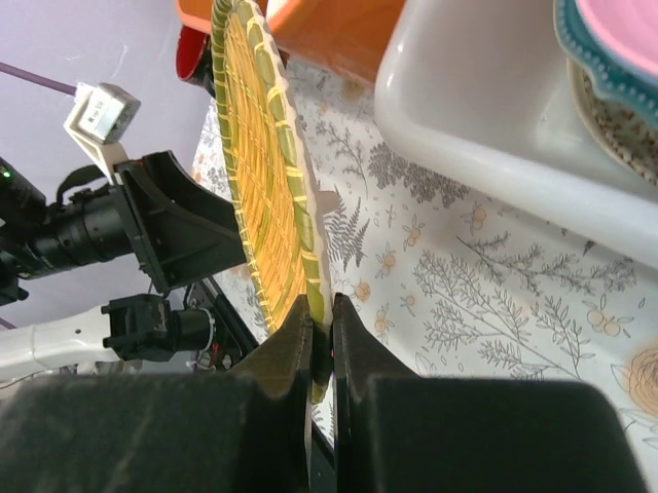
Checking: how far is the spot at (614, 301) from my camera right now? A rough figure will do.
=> 24 centimeters
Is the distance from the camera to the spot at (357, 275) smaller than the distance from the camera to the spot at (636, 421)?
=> no
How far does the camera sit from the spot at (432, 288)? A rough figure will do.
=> 33 centimeters
